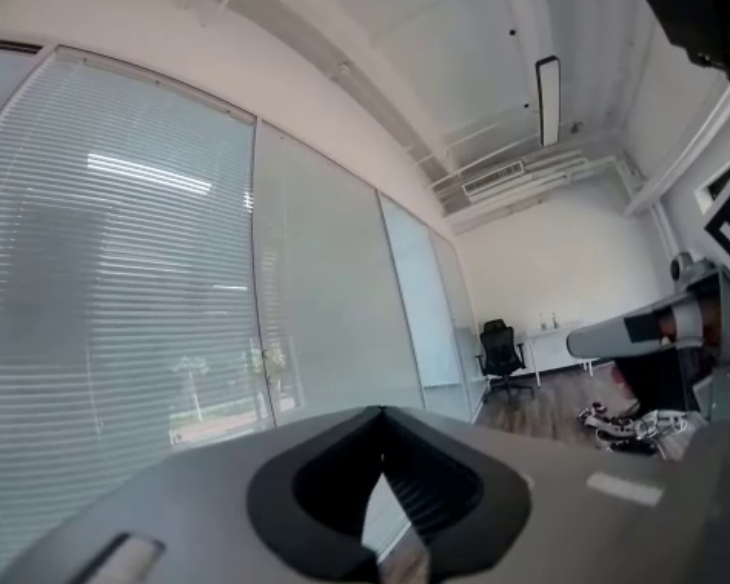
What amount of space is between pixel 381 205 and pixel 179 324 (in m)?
1.498

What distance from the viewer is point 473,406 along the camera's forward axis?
6.886ft

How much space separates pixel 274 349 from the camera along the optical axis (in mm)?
763

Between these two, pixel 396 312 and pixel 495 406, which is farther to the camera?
pixel 495 406

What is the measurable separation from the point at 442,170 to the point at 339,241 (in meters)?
2.492

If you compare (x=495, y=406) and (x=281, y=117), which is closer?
(x=281, y=117)

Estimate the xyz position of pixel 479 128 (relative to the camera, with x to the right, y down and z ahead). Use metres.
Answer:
(1.288, -1.903, 2.176)

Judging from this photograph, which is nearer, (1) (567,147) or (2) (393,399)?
(2) (393,399)

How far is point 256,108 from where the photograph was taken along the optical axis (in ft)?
3.109

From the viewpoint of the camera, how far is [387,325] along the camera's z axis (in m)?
1.317

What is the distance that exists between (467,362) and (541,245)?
77.54 inches

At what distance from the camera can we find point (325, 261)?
107.8cm

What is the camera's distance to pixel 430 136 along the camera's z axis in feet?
7.531

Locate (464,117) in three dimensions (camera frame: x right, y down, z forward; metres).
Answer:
(1.047, -1.913, 2.057)

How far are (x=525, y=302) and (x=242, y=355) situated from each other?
3233 millimetres

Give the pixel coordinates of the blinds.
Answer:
[91, 352]

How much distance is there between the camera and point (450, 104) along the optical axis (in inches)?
74.87

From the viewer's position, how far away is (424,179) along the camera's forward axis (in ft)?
9.555
